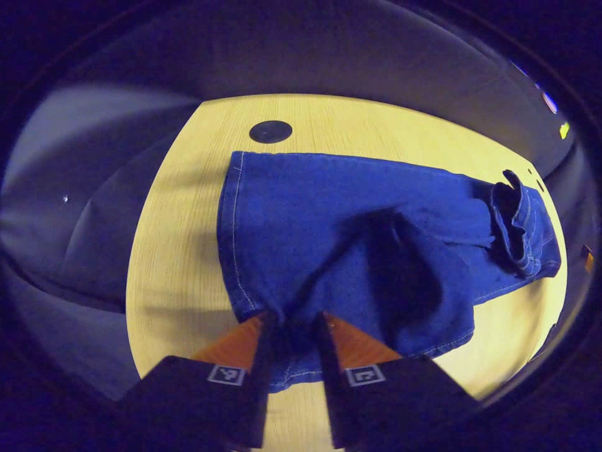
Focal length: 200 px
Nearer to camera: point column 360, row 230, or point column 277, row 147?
point column 360, row 230

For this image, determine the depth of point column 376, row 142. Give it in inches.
9.6

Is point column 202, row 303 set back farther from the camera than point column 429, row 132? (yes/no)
No.

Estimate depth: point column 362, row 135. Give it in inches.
9.7

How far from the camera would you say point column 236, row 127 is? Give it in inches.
9.3

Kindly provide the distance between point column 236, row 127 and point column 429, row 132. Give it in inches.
12.9

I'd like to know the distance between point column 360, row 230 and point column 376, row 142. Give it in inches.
6.3

